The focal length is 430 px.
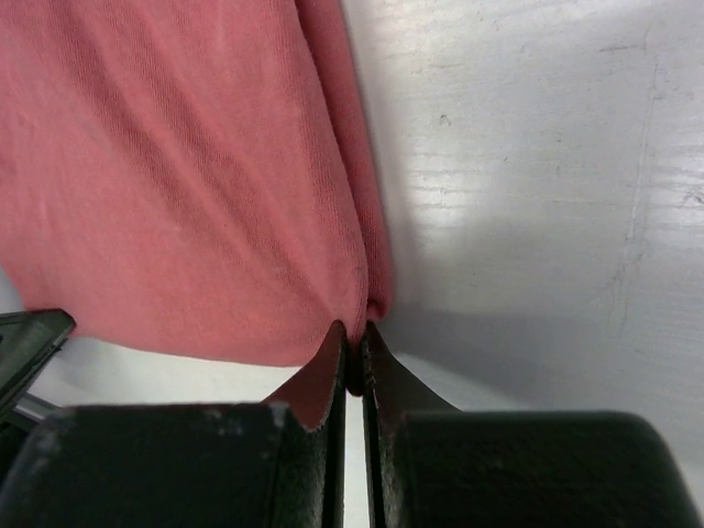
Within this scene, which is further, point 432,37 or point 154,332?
point 154,332

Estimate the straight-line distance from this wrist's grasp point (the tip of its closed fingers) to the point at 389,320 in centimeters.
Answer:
1.2

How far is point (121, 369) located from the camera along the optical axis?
0.27 metres

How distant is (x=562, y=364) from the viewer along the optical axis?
123 millimetres

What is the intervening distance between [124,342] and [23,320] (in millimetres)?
65

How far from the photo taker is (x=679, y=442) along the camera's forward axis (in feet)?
0.38

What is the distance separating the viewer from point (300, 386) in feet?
0.30

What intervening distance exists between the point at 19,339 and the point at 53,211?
0.08m

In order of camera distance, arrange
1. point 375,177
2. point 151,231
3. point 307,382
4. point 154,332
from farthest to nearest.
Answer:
point 154,332
point 151,231
point 375,177
point 307,382

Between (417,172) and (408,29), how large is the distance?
36 mm

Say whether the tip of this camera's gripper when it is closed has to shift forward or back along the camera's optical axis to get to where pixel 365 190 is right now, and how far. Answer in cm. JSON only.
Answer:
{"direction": "back", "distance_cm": 2.3}

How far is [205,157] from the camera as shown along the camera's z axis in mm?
144

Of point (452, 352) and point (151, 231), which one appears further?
point (151, 231)

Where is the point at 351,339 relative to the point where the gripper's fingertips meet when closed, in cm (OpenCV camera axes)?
(-0.2, 0.3, -1.4)

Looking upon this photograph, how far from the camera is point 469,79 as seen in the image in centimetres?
10.4

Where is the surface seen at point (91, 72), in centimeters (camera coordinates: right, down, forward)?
(-9.6, -7.1, 15.3)

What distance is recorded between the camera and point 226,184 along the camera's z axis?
14.4cm

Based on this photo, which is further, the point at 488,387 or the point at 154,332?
the point at 154,332

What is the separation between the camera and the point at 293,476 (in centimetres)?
4.0

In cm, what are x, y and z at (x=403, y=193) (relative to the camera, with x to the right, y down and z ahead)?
(1.2, -2.2, 12.5)

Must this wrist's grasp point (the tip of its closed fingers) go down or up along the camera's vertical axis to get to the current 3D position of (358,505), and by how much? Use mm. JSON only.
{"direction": "down", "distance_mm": 89}

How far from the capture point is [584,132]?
0.318ft

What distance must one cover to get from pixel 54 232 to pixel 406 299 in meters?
0.18

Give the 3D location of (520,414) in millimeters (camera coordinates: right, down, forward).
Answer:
(13, 11, 34)

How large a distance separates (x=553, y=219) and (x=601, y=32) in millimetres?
41

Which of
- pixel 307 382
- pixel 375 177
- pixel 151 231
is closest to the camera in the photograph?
pixel 307 382

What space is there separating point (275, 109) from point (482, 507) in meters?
0.12
